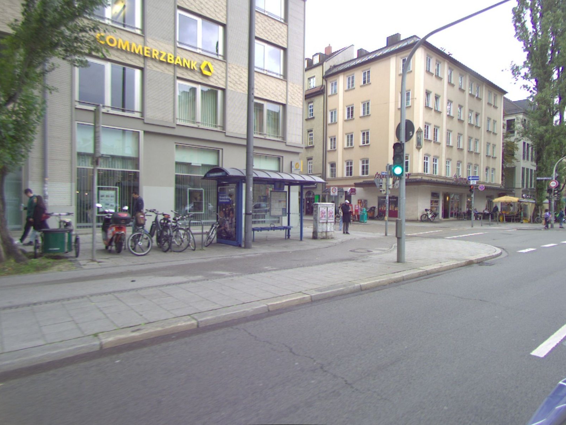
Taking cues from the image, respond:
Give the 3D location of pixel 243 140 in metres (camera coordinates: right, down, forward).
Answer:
(-2.21, -3.93, 19.76)

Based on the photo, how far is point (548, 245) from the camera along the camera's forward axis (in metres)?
13.9

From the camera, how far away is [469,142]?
38369 mm

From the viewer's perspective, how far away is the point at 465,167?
37846 mm

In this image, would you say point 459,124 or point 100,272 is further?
point 459,124

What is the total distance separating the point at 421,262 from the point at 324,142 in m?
33.2

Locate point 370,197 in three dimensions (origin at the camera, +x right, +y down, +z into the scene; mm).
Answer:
(9036, -1475, 36051)

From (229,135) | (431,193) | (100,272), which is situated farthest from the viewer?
(431,193)

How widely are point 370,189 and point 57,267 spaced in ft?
104

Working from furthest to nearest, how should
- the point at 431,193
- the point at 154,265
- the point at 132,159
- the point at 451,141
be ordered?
the point at 451,141, the point at 431,193, the point at 132,159, the point at 154,265

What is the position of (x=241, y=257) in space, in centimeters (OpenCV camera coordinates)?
(-110, 117, 945)

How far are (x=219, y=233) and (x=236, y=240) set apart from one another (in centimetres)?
114

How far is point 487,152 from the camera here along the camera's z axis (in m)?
41.7

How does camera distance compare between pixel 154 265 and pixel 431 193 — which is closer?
pixel 154 265

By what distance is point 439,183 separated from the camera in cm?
3142

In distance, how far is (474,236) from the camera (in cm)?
1808

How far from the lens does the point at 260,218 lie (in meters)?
21.1

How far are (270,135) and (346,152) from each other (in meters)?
19.0

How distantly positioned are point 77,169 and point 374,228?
17626 millimetres

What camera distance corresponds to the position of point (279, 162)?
21.8m

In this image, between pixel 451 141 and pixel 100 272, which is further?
pixel 451 141

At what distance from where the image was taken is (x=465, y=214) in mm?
38234

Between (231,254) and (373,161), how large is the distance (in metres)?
28.7
